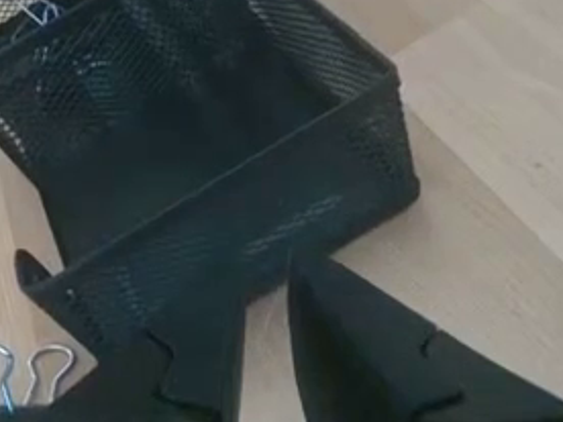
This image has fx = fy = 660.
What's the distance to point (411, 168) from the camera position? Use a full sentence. The camera is separated from point (411, 168) by 195 mm.
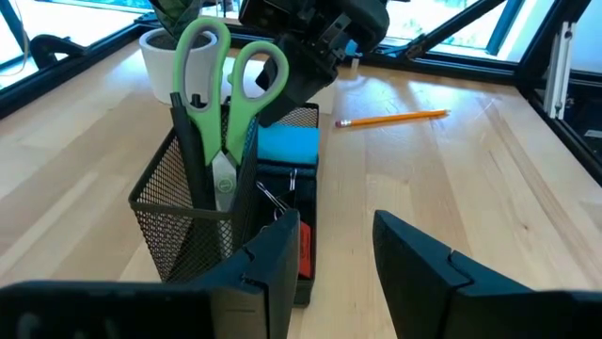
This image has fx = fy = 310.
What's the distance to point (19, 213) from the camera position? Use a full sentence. The camera is separated from point (19, 213) by 260 mm.
